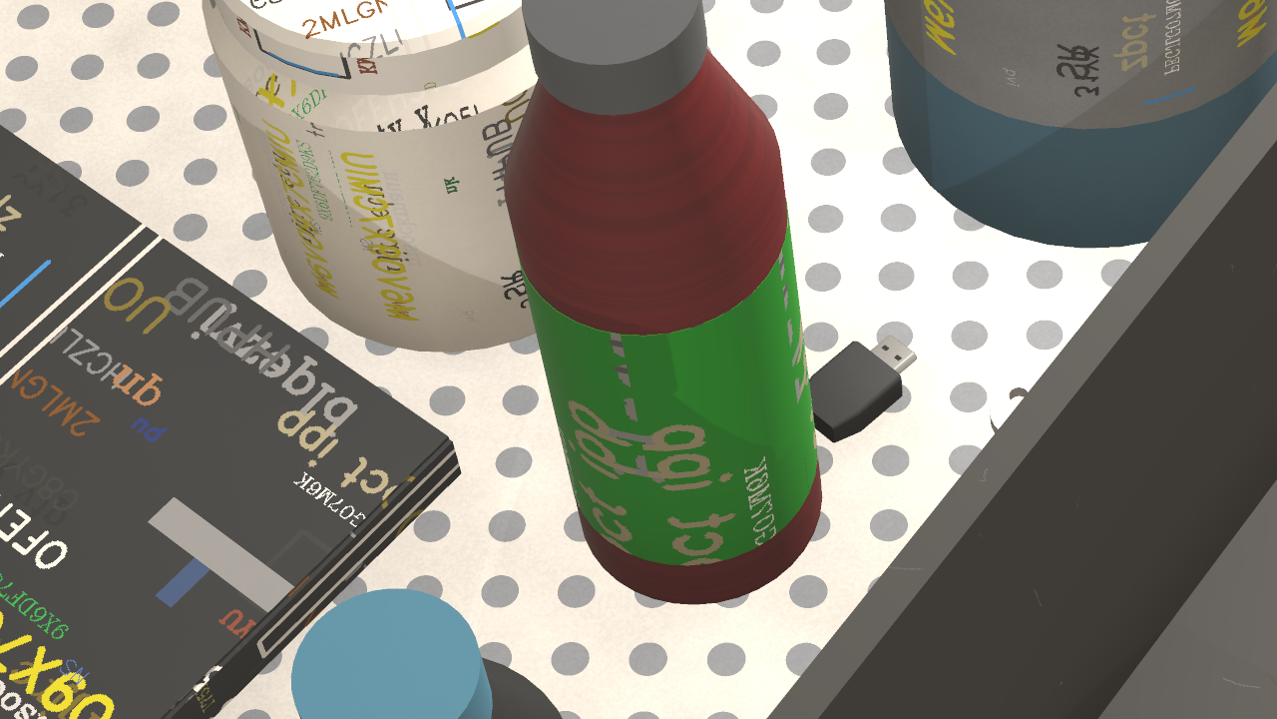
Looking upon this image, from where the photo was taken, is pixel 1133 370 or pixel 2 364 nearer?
pixel 1133 370

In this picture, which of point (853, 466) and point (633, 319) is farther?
point (853, 466)

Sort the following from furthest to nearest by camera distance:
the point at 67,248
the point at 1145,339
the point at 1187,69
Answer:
the point at 67,248 → the point at 1187,69 → the point at 1145,339

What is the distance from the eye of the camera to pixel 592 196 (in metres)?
0.582

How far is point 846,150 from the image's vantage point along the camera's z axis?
73.9 cm

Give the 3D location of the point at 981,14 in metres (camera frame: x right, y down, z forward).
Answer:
(0.067, -0.068, 0.667)

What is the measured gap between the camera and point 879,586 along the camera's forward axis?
53.4 centimetres

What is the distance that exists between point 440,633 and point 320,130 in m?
0.154

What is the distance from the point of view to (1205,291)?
0.583m

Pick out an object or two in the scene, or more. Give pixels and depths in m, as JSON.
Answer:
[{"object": "bottle", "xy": [663, 300], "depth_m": 0.594}]

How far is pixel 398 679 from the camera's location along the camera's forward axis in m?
0.530

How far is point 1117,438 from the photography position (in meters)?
0.580

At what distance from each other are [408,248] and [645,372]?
0.294ft

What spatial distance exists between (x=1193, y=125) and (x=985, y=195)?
4.9cm

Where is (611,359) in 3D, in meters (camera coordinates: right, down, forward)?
(-0.005, 0.000, 0.610)

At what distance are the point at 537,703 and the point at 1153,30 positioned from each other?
196 millimetres

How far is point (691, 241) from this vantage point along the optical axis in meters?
0.587

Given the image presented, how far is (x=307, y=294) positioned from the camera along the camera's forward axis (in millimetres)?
721
